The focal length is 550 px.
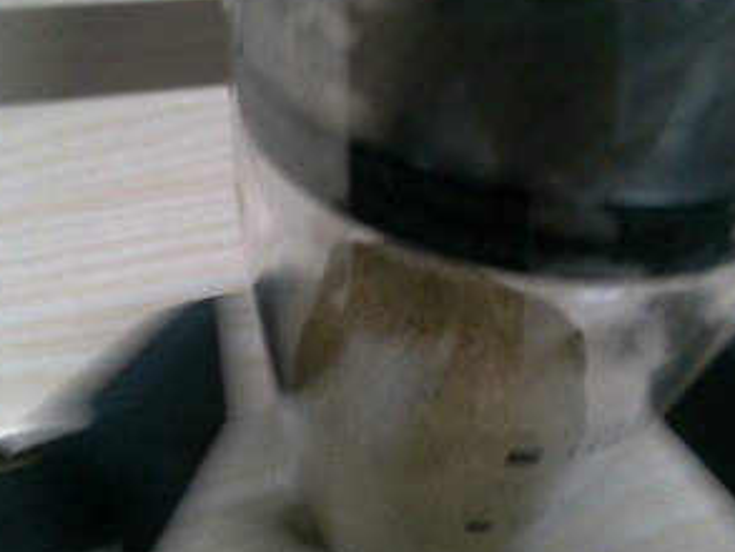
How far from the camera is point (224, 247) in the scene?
0.186 metres

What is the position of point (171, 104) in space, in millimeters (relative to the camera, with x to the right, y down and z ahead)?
(-85, -75, 243)

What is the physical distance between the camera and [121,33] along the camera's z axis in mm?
283

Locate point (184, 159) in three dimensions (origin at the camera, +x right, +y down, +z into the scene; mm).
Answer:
(-71, -46, 217)

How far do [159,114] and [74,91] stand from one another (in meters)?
0.042

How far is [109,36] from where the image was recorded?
0.917 feet

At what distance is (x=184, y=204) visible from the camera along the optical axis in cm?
19.9

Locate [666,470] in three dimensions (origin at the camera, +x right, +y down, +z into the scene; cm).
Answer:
(7.8, 5.1, 13.7)

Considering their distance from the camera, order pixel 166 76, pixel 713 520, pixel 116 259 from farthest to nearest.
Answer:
1. pixel 166 76
2. pixel 116 259
3. pixel 713 520

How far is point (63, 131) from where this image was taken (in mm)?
225

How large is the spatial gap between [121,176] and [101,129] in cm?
3.4

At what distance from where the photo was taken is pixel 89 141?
22.2cm

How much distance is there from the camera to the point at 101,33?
281 millimetres

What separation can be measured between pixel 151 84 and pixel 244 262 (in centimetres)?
12.4

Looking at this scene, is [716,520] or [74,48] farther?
[74,48]

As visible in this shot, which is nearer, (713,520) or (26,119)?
(713,520)

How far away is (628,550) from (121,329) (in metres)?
0.148

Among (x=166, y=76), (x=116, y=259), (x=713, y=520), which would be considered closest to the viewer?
(x=713, y=520)

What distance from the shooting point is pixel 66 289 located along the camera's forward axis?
17.1cm

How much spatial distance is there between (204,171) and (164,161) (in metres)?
0.017

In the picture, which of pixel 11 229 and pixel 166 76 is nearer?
pixel 11 229

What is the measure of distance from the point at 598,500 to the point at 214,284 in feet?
0.415

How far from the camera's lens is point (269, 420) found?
14.0cm
